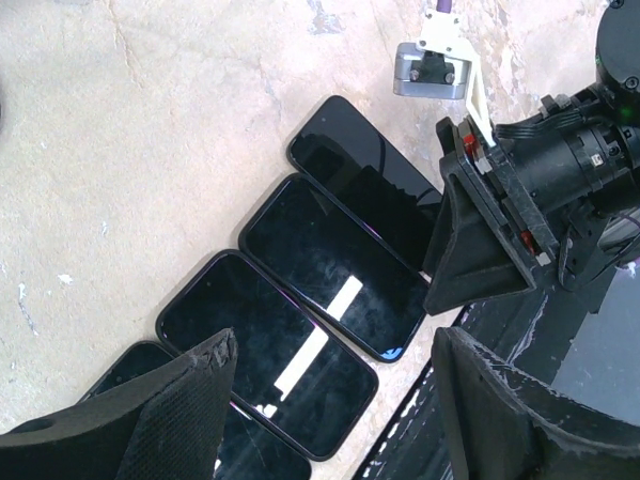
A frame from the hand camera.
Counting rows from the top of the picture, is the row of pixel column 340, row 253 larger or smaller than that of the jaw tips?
smaller
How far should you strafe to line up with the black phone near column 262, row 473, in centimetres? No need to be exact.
6 cm left
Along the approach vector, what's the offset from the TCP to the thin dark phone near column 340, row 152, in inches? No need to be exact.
roughly 9 in
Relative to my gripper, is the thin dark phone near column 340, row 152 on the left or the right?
left
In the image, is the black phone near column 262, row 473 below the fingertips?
yes
